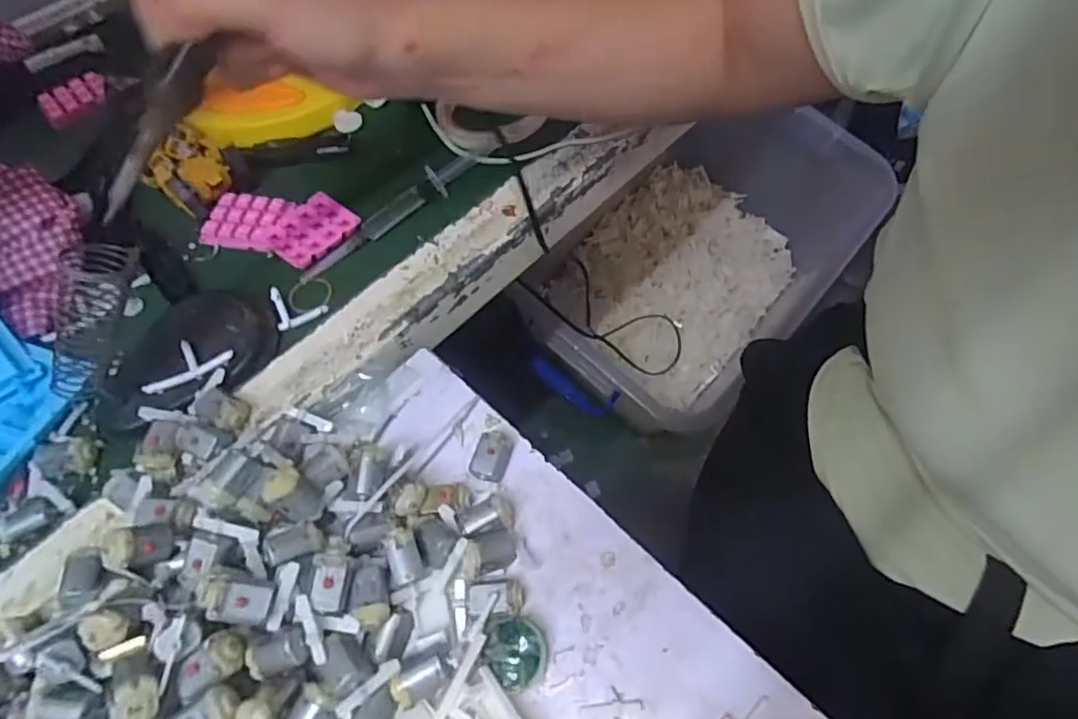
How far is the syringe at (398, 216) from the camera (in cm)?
47.2
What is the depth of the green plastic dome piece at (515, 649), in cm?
31.5
